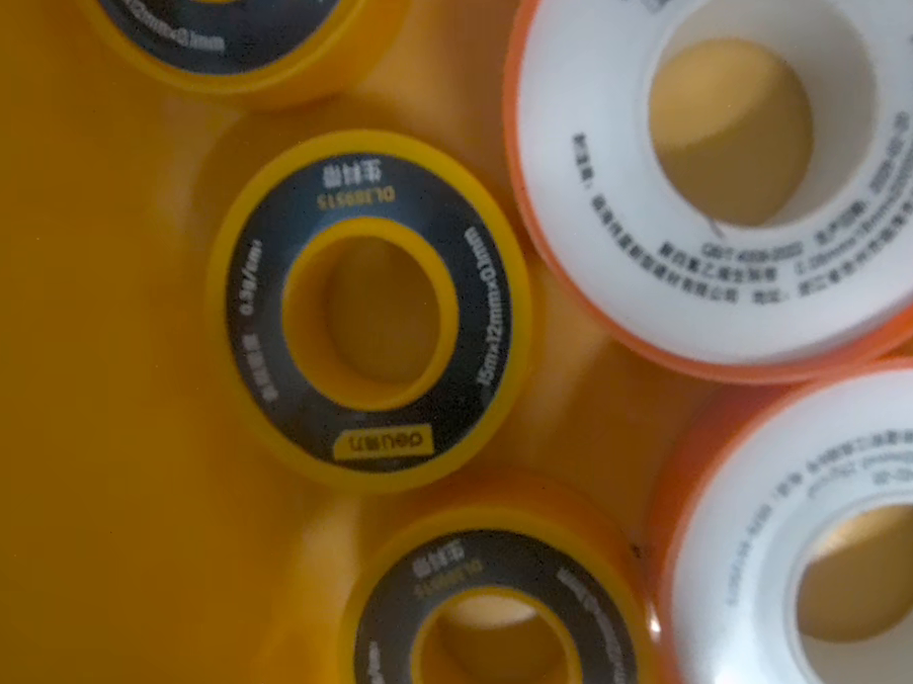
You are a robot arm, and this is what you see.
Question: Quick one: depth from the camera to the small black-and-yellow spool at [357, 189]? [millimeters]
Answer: about 105 millimeters

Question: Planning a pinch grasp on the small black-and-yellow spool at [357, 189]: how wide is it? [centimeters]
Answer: about 5.1 centimeters

